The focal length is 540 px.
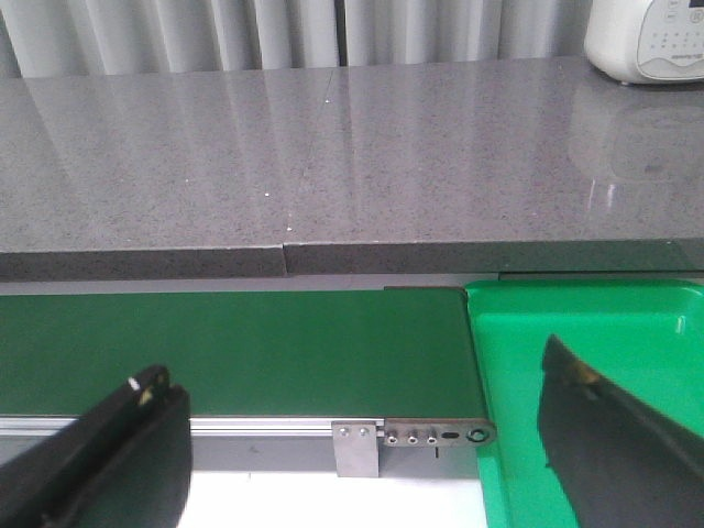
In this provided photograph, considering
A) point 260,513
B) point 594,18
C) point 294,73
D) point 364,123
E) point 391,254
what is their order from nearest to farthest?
point 260,513 < point 391,254 < point 364,123 < point 594,18 < point 294,73

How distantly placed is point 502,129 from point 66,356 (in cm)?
60.4

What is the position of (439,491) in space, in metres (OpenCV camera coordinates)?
(0.071, 0.187, 0.426)

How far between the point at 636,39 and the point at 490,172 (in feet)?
1.144

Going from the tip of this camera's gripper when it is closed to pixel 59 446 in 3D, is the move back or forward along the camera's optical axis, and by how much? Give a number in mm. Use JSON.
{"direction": "back", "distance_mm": 35}

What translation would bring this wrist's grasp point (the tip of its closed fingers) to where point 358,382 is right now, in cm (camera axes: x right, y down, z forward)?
(0.5, 7.2, 31.4)

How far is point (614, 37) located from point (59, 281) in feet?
2.708

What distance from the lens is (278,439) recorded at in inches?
16.57

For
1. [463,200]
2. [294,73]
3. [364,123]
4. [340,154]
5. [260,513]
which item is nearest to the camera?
[260,513]

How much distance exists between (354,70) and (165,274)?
24.92 inches

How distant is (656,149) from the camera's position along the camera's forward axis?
0.681 metres

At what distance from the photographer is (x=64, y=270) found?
57.9 cm

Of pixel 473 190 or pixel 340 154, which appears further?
pixel 340 154

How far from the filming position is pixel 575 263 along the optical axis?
0.544m

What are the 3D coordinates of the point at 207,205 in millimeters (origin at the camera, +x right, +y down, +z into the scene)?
(-164, -54, 630)

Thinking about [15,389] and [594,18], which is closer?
[15,389]

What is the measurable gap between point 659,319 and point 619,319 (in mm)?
39

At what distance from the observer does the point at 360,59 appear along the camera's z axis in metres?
1.079

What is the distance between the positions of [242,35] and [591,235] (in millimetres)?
830

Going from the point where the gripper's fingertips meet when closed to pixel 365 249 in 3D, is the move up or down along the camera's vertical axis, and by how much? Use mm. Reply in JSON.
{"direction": "up", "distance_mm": 34}

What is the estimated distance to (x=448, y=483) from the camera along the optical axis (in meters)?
0.430

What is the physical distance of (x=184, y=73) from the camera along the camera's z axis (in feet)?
3.573

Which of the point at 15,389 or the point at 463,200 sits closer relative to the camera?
the point at 15,389

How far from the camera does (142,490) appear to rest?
9.6cm

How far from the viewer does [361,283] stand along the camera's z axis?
57.7 cm

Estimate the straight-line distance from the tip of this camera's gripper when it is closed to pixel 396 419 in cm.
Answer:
30.0

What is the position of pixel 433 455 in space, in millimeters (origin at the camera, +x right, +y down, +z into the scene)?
(71, 169, 451)
